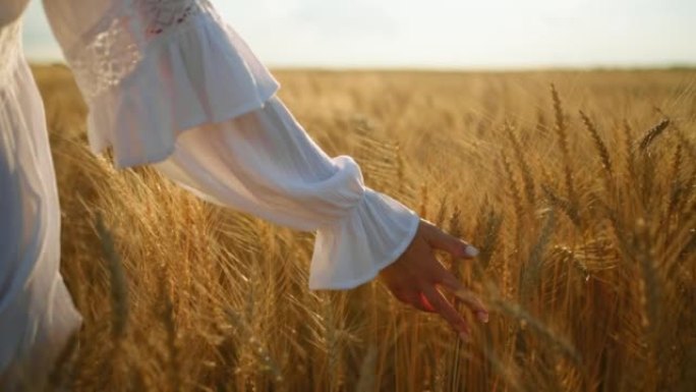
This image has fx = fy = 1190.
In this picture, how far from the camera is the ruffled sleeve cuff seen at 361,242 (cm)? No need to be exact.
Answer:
It's roughly 153 cm from the lens.
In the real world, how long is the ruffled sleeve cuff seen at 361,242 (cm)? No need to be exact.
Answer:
around 16 cm
